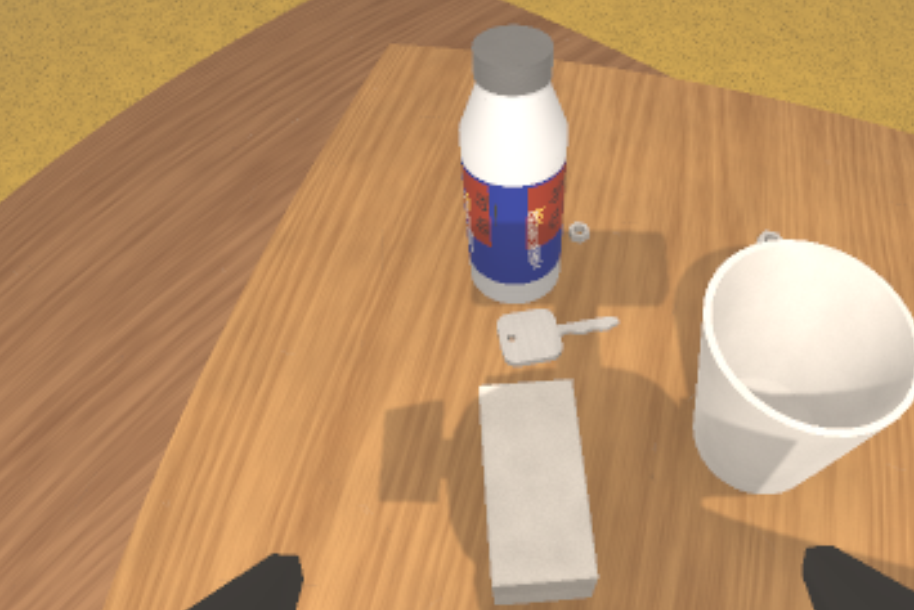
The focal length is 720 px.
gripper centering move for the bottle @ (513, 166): Left by 0.4 inches / up by 2.0 inches
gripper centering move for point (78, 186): Left by 11.8 inches / up by 1.9 inches
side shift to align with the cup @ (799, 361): Right by 4.6 inches
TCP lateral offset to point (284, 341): Left by 4.8 inches
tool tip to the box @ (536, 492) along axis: 5.2 inches
